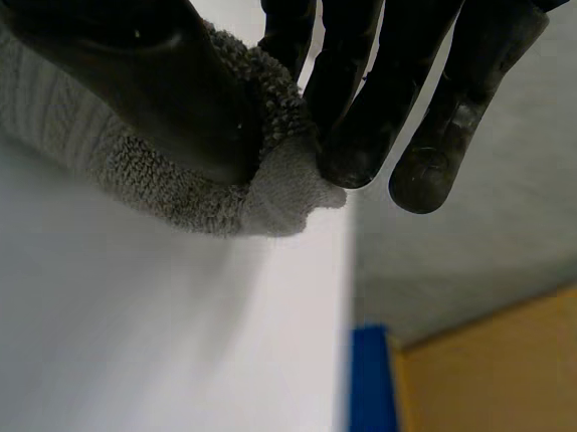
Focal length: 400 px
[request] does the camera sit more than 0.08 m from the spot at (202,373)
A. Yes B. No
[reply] A
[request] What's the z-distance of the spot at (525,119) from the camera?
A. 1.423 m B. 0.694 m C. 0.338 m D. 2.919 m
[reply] B
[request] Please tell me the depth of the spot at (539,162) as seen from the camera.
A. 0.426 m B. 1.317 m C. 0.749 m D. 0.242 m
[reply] C
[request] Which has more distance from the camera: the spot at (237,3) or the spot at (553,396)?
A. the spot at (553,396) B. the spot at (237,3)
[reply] A
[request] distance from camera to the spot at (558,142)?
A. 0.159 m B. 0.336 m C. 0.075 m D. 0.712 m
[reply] D
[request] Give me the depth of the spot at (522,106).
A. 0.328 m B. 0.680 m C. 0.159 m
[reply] B
